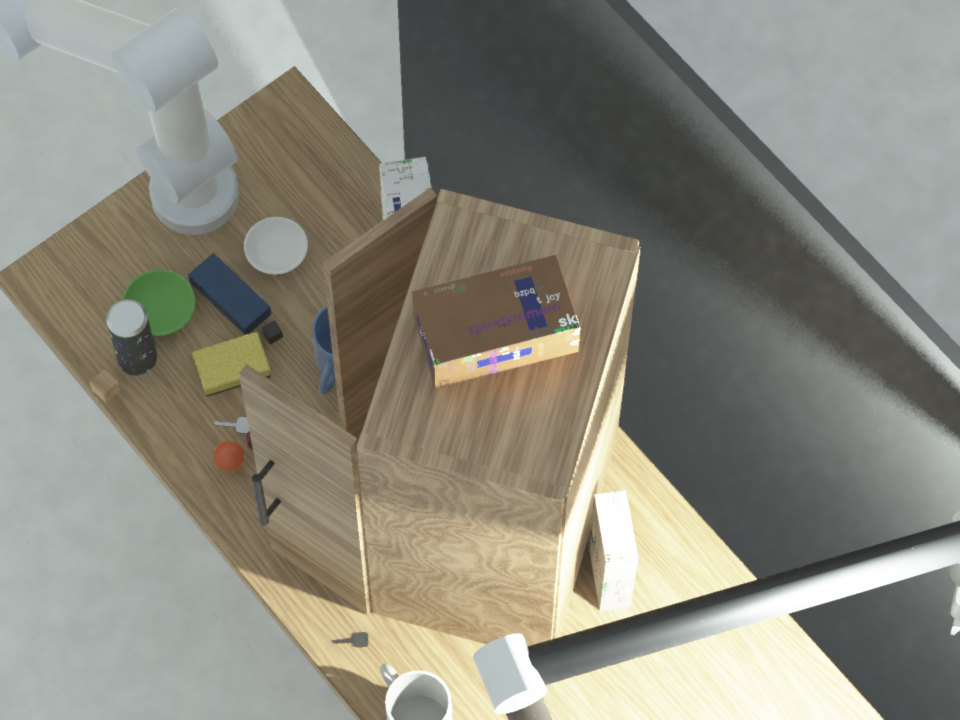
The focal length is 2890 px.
the mug @ <415, 696> range from camera: 3.66 m.
distance camera to the key @ <238, 425>: 3.81 m.
the bowl @ <163, 299> depth value: 3.88 m.
the surface at <911, 115> depth: 4.93 m.
the surface at <355, 420> distance to camera: 3.69 m.
camera range to the block @ <105, 385>: 3.81 m.
the surface at <361, 81> distance from lens: 4.96 m.
